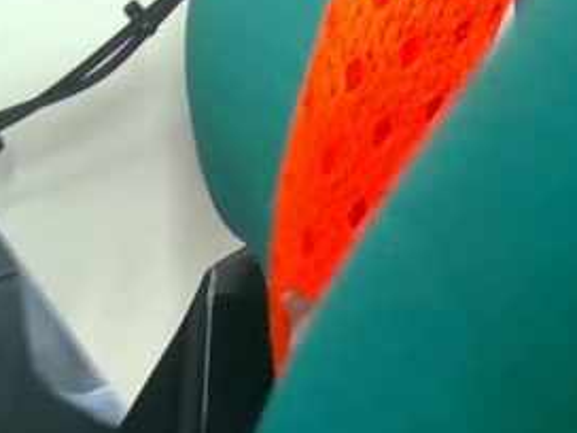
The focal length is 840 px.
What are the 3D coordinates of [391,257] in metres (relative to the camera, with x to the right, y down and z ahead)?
(0.007, 0.003, 0.060)

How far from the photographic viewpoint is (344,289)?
0.062 m

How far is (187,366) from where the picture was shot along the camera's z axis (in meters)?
0.072

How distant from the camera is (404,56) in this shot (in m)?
0.066

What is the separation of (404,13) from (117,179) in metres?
0.315

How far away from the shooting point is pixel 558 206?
0.179 feet

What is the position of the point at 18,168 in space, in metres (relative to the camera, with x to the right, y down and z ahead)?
(-0.127, -0.022, 0.387)

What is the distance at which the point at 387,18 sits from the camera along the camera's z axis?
2.58 inches

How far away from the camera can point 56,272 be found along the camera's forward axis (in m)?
0.337

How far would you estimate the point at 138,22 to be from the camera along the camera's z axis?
0.353 meters

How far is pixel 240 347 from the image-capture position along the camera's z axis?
7.3 centimetres

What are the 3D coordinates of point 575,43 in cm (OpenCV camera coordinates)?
(1.8, -1.1, 5.4)

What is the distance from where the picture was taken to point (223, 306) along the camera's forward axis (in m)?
0.074
